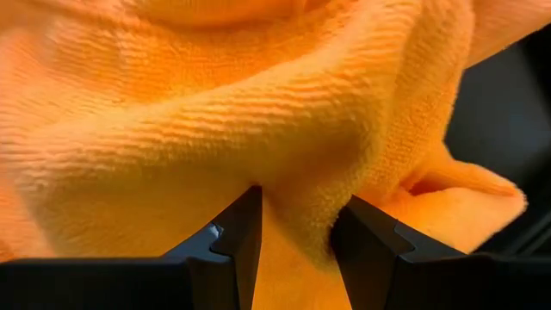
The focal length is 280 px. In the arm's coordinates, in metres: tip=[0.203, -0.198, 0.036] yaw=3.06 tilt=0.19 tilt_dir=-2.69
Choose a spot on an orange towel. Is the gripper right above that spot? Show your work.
Orange towel: at (297, 202)
Going straight down, the gripper lands at: (301, 202)
Gap right in the image ≈ -0.006 m
Gap up in the image ≈ 0.008 m
Image right, in the arm's axes = (cos(yaw), sin(yaw)) = (cos(3.06), sin(3.06)) = (-0.997, 0.082)
Image up, in the arm's axes = (-sin(yaw), cos(yaw)) = (-0.082, -0.997)
Move = gap right · image right + gap up · image up = -0.006 · (-0.997, 0.082) + 0.008 · (-0.082, -0.997) = (0.005, -0.008) m
Target = tip + move = (0.203, -0.198) + (0.005, -0.008) = (0.208, -0.206) m
Length of the move = √(0.005² + (-0.008)²) = 0.009 m
Lined up (within 0.02 m)? 0.009 < 0.02, so yes
